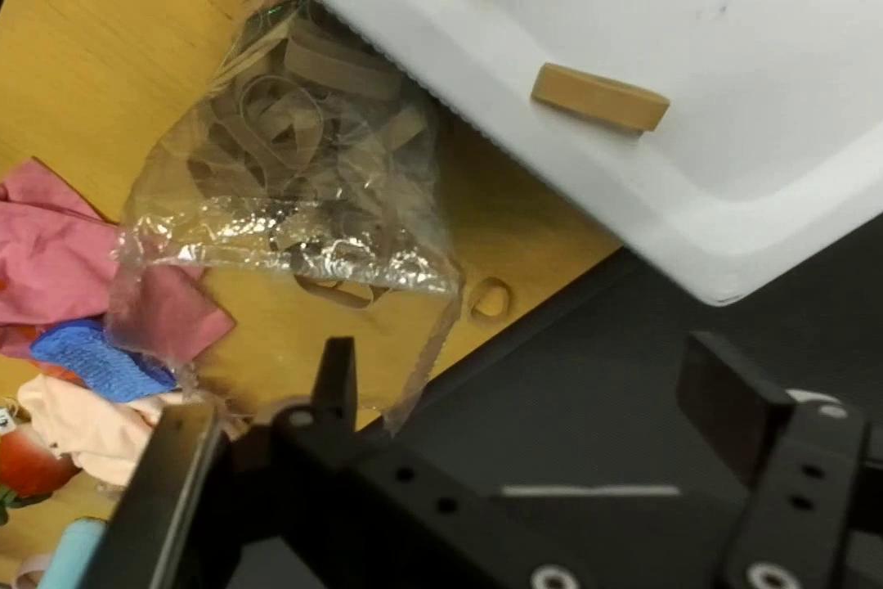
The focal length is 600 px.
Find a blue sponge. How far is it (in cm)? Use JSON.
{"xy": [118, 373], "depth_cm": 52.2}
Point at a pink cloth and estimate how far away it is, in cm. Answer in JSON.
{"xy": [42, 267], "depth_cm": 49.4}
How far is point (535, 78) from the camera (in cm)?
25.4
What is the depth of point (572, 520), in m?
0.088
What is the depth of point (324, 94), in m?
0.283
